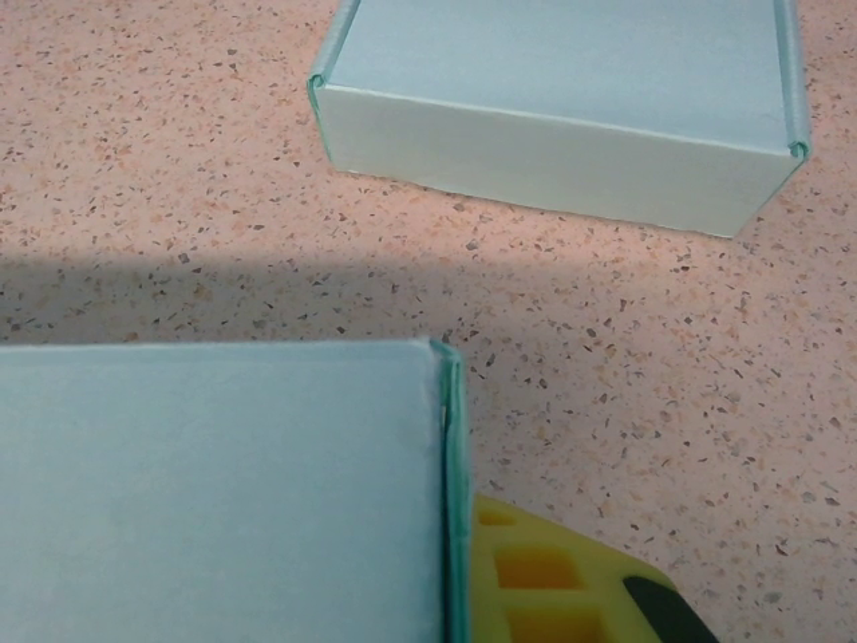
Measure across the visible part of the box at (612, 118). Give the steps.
Actual size ≈ 15.3 cm
Opposite edges: (316, 118), (809, 118)
Size in the image = 809 − 316 = 493 px
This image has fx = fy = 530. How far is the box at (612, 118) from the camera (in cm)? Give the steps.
Depth = focal length × actual size / size in the image = 530 × 15.3 / 493 = 16.4 cm
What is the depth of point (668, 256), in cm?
18.4
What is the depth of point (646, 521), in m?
0.15
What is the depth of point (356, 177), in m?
0.20
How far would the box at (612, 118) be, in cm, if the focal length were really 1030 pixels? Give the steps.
Depth = focal length × actual size / size in the image = 1030 × 15.3 / 493 = 32.0 cm
